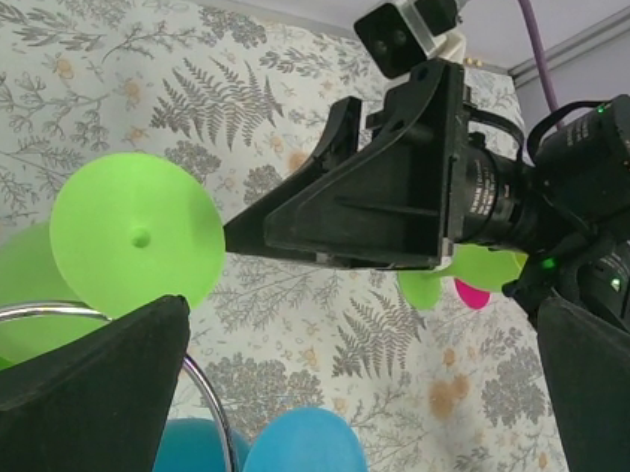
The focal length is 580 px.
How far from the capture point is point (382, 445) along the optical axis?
2.010ft

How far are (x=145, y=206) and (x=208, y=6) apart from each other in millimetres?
433

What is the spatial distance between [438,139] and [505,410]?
1.917ft

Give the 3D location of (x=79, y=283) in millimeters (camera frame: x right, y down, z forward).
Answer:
(-91, 18, 236)

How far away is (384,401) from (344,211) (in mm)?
422

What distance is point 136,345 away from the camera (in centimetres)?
12.2

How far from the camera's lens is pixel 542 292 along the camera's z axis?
0.34m

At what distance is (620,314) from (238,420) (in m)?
0.34

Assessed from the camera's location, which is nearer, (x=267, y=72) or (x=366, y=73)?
(x=267, y=72)

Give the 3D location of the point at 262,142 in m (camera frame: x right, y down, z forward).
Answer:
(-0.054, -0.098, 0.621)

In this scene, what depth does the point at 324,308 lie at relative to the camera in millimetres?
613

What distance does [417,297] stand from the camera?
69.9cm

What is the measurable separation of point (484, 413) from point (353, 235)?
55.3cm

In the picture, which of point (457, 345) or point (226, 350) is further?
point (457, 345)

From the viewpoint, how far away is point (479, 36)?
34.04 inches

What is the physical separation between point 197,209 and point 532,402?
670 mm

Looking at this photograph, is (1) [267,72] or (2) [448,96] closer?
(2) [448,96]

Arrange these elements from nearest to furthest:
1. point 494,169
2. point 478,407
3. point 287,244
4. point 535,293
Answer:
point 287,244, point 494,169, point 535,293, point 478,407

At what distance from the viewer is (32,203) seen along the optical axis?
0.47m

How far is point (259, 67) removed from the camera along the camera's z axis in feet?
2.12

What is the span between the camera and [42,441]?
0.09 metres

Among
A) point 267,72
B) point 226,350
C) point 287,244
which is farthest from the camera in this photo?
point 267,72

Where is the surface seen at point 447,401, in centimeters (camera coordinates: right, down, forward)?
(15.9, 19.9, 68.7)
